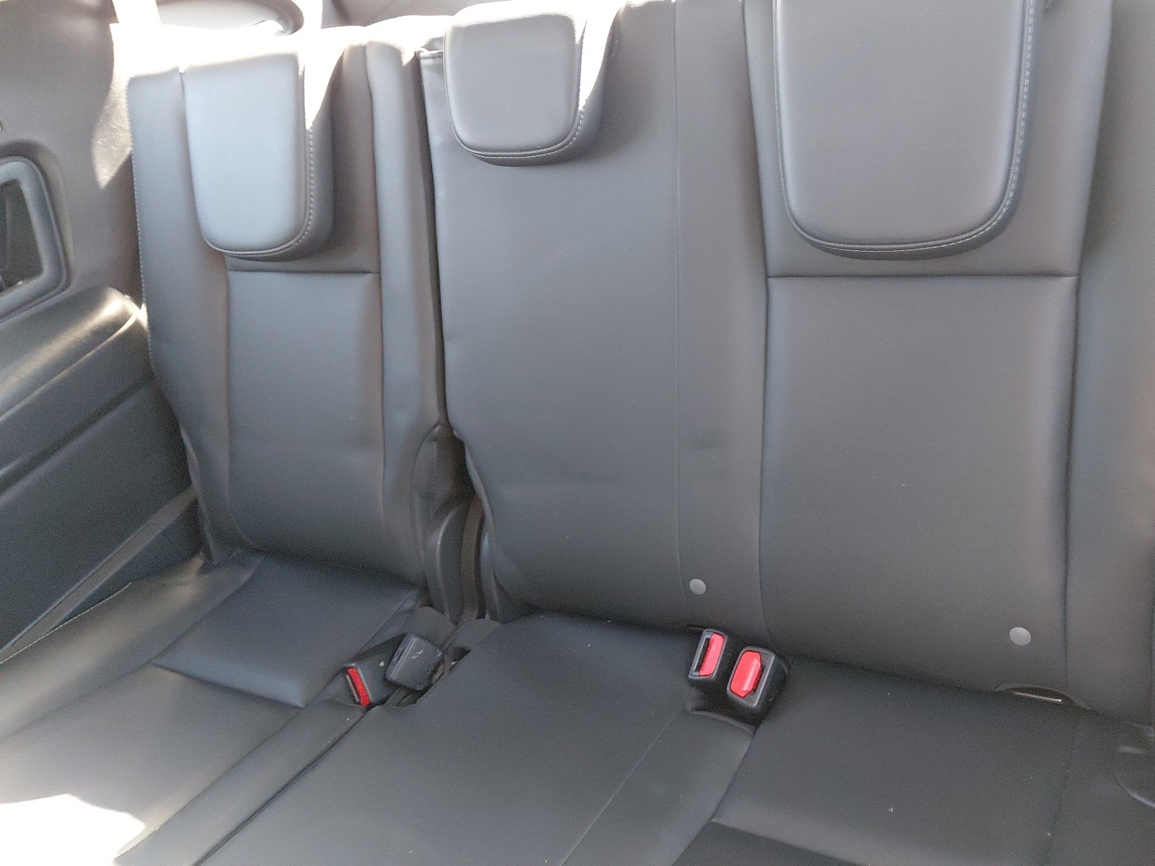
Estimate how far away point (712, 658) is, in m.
0.864
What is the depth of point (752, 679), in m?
0.833
